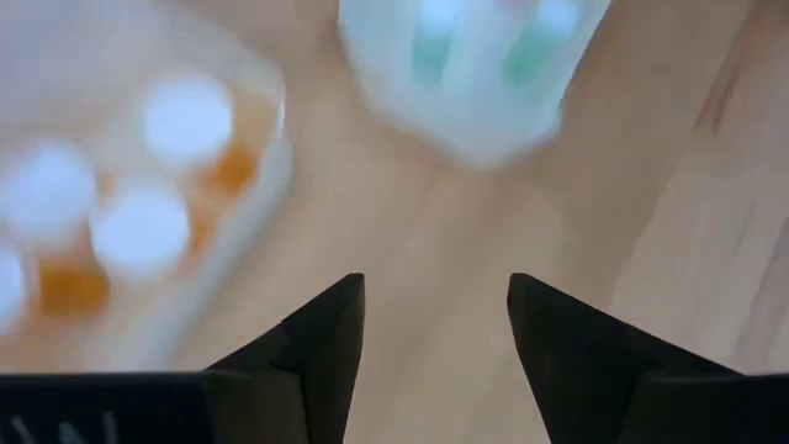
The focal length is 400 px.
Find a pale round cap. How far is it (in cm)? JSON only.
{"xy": [47, 183], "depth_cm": 19.4}
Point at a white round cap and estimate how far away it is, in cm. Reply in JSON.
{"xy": [141, 228], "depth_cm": 19.6}
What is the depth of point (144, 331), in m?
0.25
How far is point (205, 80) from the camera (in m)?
0.21
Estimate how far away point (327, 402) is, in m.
0.07
